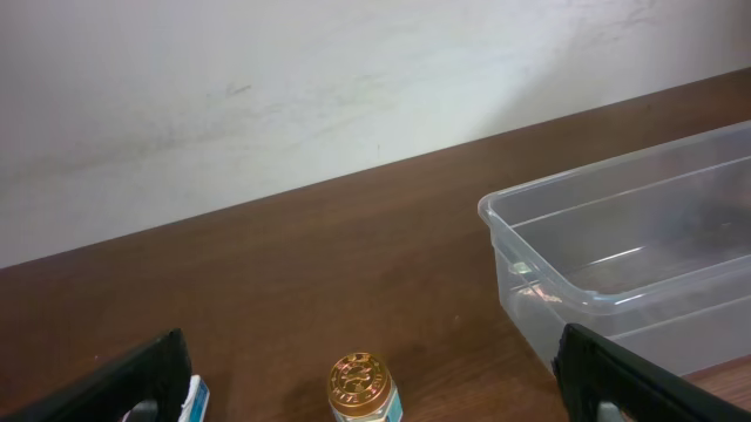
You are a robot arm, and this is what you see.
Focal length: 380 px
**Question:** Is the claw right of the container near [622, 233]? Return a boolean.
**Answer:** False

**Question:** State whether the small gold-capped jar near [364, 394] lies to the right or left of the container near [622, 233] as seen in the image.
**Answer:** Left

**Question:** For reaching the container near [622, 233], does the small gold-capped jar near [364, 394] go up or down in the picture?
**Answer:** Up

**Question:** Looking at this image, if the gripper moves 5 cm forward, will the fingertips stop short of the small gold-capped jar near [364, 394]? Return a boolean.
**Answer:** True

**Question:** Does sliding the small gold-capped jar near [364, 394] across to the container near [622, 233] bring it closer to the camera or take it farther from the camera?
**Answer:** Farther

